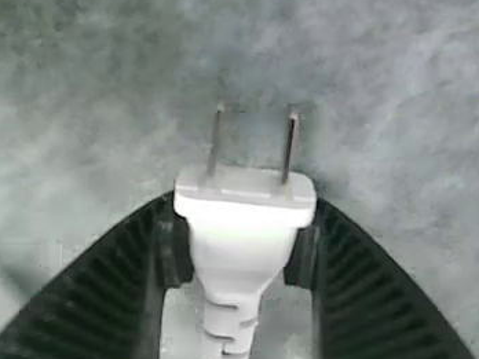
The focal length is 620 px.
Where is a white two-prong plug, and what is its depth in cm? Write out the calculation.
Location: (244, 215)
Opposite edges: (190, 244), (310, 222)
Apparent size = sqrt((310 - 190)^2 + (244 - 222)^2) = 122 px
Actual size: about 2.3 cm
Depth = focal length * actual size / apparent size = 620 * 2.3 / 122 = 11.7 cm
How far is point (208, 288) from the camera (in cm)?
12.2
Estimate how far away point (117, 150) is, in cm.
12.1
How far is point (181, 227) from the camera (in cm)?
11.6
